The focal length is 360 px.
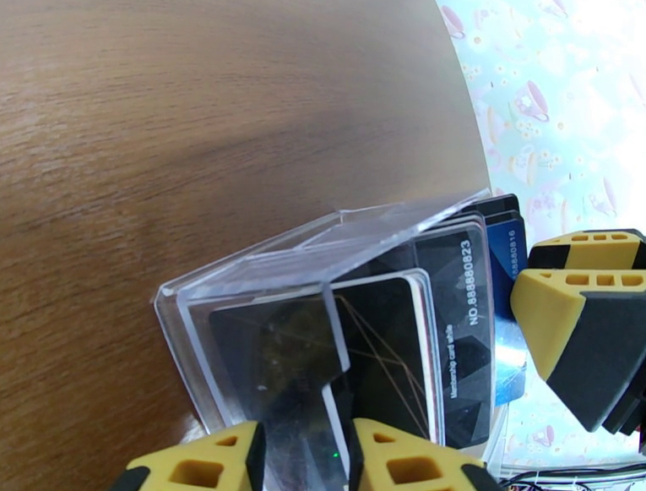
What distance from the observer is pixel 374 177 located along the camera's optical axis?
0.18 m

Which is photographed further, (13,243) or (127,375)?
(127,375)

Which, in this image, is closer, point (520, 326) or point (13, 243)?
point (13, 243)

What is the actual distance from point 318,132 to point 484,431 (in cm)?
14.0

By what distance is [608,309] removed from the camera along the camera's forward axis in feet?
0.27

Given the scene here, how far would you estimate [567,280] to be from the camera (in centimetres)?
11.0

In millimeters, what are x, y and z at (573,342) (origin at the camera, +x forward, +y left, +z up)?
(95, -86, -32)

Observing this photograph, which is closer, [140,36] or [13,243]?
[13,243]

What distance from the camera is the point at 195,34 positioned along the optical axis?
0.333 ft

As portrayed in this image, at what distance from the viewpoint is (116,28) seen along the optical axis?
78 mm

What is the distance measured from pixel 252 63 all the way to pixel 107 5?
62 mm

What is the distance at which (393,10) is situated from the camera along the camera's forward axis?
0.25 metres

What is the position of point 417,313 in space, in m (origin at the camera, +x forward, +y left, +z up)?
(0.088, -0.024, -0.017)

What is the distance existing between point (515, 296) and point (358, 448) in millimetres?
92

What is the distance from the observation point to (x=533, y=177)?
1.570ft

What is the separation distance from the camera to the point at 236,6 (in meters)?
0.12

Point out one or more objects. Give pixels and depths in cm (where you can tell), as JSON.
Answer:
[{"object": "black card", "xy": [392, 341]}, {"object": "blue card", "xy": [503, 258], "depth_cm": 12.7}, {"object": "rack", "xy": [266, 266]}]

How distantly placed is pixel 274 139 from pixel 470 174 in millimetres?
317
